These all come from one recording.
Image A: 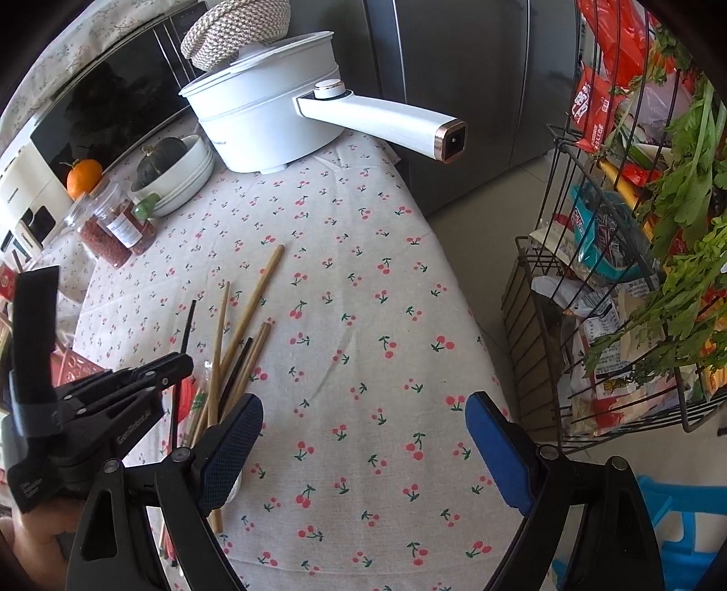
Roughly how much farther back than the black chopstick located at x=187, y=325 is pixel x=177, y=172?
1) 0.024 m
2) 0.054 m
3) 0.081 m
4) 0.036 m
2)
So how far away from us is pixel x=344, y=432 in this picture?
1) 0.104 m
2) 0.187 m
2)
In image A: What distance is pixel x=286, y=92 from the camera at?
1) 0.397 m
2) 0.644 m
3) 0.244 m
3)
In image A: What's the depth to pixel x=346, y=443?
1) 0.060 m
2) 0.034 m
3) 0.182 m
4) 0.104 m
3)
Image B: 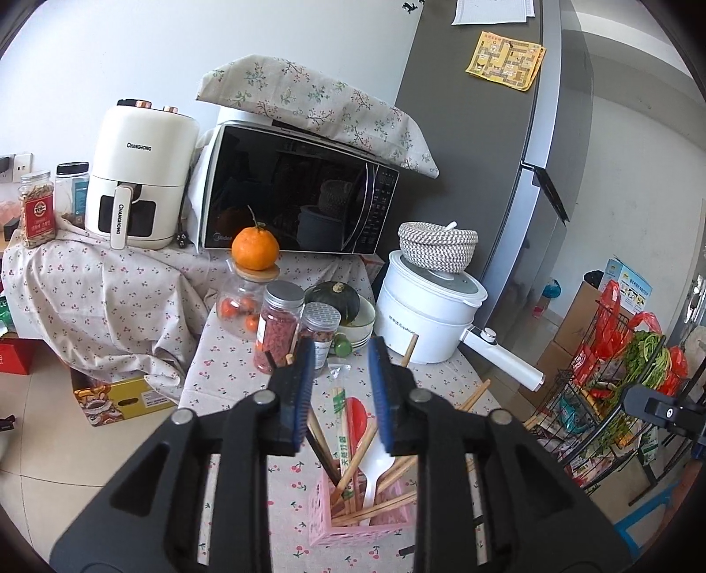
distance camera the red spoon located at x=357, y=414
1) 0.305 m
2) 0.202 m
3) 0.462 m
2)
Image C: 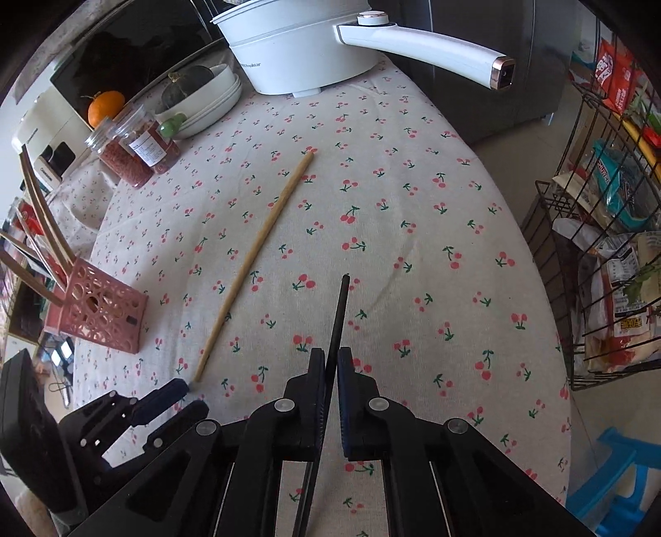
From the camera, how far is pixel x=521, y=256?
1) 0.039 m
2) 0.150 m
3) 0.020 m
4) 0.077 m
2)
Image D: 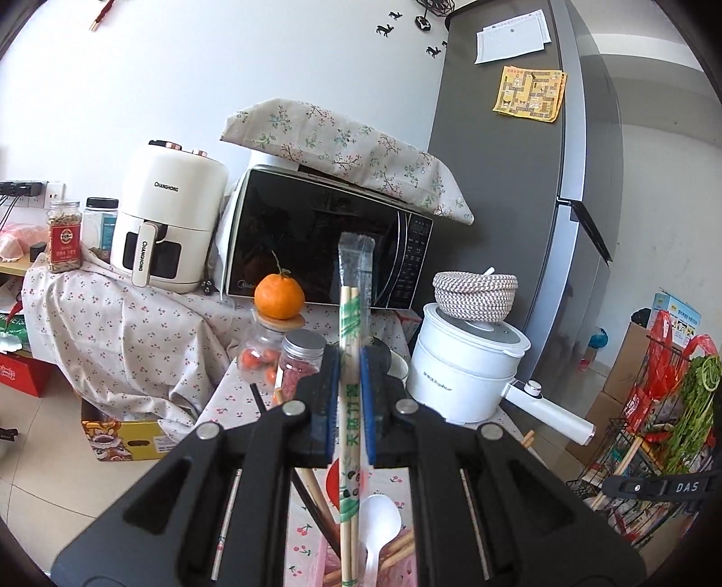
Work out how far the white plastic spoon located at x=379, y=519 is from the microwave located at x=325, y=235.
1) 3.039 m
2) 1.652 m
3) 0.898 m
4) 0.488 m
4)
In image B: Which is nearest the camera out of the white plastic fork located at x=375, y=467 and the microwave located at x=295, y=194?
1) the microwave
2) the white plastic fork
2)
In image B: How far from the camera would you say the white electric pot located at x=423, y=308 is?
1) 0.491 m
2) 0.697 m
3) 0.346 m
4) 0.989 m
1)
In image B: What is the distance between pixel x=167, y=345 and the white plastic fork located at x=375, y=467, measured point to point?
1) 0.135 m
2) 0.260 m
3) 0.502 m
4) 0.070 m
3)
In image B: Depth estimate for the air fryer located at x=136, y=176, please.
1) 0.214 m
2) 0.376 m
2)
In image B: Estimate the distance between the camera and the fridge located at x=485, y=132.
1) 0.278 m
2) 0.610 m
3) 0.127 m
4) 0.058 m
2)
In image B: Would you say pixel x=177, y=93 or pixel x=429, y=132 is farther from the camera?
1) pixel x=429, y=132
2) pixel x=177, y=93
1)
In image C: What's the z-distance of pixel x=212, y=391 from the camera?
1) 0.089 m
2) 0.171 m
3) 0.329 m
2)
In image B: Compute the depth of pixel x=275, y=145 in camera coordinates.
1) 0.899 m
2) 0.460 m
2)
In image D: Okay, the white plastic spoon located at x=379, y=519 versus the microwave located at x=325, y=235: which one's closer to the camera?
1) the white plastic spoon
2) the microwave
1)
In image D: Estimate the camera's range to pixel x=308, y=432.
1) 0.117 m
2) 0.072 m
2)
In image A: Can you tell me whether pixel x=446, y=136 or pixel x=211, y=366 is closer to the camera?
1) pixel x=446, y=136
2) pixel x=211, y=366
1)
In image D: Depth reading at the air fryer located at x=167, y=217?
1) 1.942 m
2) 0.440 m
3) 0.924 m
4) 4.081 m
2)
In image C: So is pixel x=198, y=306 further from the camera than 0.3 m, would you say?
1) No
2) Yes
1)
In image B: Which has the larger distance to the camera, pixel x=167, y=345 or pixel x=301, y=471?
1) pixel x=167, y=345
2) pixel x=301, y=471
1)
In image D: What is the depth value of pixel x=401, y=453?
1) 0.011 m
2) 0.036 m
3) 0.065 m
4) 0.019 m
3)
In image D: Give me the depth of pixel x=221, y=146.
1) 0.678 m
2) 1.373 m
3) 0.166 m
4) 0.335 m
1)
